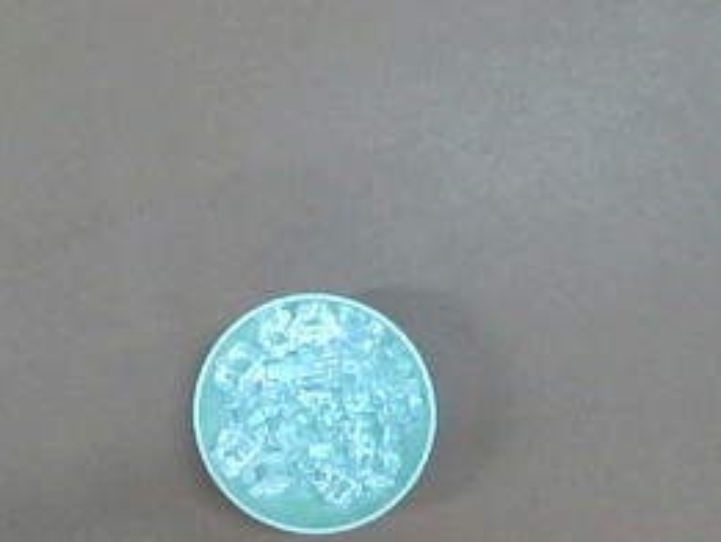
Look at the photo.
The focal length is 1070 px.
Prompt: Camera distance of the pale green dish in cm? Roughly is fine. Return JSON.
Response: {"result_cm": 60}

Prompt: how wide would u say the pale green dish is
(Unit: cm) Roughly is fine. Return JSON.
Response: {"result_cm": 14}

